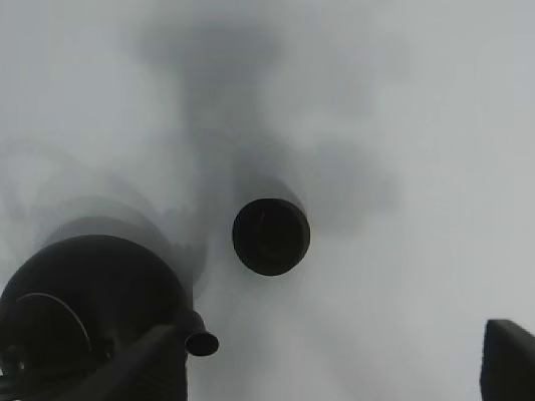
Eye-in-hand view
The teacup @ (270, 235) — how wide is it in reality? Looks like 49 mm.
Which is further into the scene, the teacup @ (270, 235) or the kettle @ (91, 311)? the teacup
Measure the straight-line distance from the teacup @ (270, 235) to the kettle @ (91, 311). Close to 112 mm.
